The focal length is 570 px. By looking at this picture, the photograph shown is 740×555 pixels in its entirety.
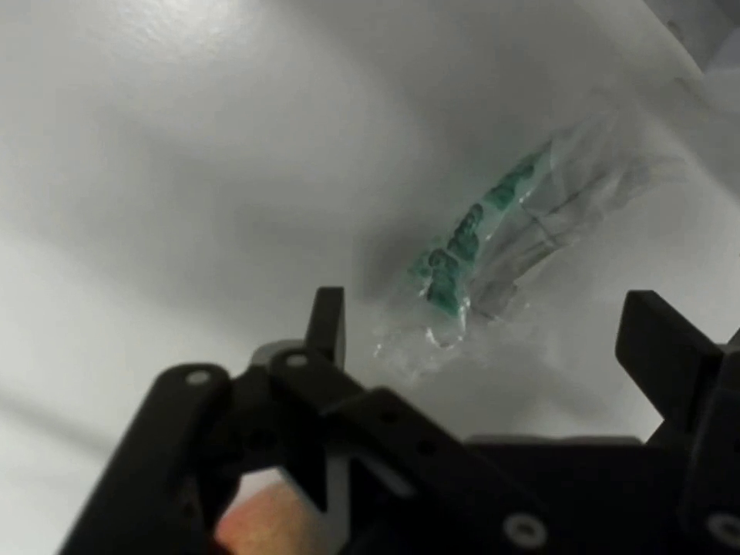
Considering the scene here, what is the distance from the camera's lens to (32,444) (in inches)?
6.54

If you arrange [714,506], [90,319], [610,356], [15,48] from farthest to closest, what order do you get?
[610,356] → [90,319] → [15,48] → [714,506]

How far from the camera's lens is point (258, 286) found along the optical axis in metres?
0.164

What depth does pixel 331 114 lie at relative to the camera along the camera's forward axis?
0.154 meters

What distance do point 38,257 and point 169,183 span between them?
0.039 metres

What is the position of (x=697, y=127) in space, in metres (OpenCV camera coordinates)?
(0.103, -0.047, 0.177)

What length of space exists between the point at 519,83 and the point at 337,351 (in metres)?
0.094

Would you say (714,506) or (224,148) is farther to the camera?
(224,148)

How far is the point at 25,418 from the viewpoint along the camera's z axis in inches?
6.44

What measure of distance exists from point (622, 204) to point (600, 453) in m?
0.107

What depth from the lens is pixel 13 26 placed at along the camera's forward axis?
0.134m

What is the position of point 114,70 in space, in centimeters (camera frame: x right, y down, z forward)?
(-6.3, -5.1, 14.1)

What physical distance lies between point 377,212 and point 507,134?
0.146ft

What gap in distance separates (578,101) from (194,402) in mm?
135

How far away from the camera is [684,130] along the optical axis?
176 mm

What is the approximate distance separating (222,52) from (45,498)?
14.1 cm

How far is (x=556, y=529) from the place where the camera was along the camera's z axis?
0.069m

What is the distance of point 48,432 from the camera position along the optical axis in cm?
16.6

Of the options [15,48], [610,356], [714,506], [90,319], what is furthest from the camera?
[610,356]

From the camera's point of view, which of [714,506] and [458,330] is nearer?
[714,506]

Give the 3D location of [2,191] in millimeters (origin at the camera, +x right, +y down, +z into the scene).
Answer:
(-93, -22, 144)

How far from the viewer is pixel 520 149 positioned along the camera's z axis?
16.7 centimetres

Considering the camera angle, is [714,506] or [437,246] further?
[437,246]
